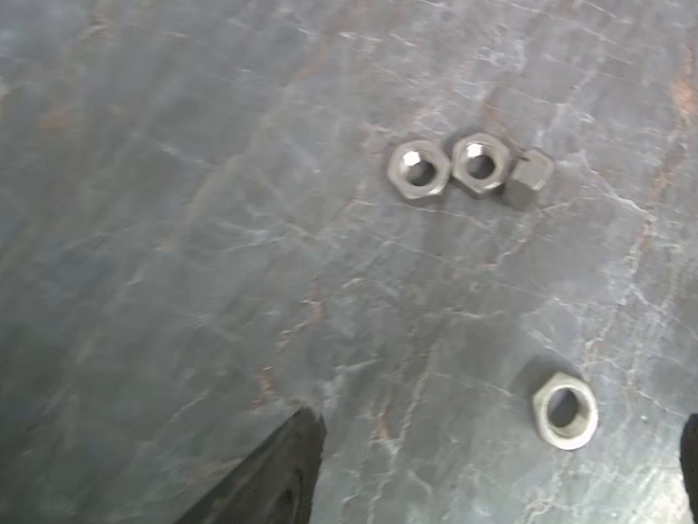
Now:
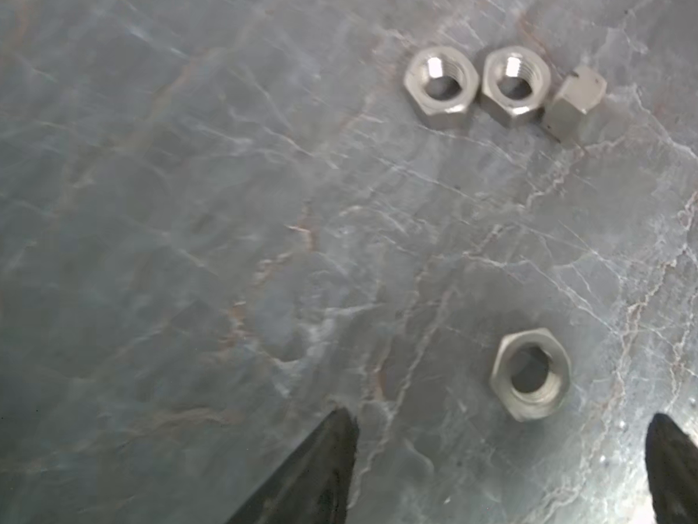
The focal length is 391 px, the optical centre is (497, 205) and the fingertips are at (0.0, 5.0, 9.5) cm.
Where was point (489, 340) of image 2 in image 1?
[472, 382]
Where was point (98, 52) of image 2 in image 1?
[138, 169]
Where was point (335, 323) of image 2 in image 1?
[345, 378]
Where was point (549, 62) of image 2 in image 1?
[508, 141]
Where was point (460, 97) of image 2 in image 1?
[435, 180]
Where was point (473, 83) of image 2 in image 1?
[445, 168]
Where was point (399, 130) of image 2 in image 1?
[388, 210]
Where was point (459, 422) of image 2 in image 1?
[451, 452]
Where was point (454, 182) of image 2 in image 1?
[436, 250]
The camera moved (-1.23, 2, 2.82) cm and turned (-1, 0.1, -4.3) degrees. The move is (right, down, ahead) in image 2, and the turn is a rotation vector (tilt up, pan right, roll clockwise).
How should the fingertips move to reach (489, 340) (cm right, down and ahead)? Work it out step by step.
Same point in image 1: (472, 382)
Lens distortion: small, but non-square pixels can throw off triangulation
Depth ≈ 12.5 cm
Right of the camera ≈ -0.2 cm
Down from the camera ≈ 4.0 cm
Offset = (right, down, depth) − fingertips = (-0.2, 4.0, 12.5) − (0.0, 5.0, 9.5) = (-0.2, -1.0, 3.0) cm
If I closed now, would that point be between the fingertips? no
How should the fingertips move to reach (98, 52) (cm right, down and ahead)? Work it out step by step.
Same point in image 1: (138, 169)
Lens distortion: small, but non-square pixels can throw off triangulation
Depth ≈ 12.9 cm
Right of the camera ≈ -13.2 cm
Down from the camera ≈ -4.8 cm
Offset = (right, down, depth) − fingertips = (-13.2, -4.8, 12.9) − (0.0, 5.0, 9.5) = (-13.2, -9.8, 3.4) cm
If I closed now, would that point be between the fingertips? no
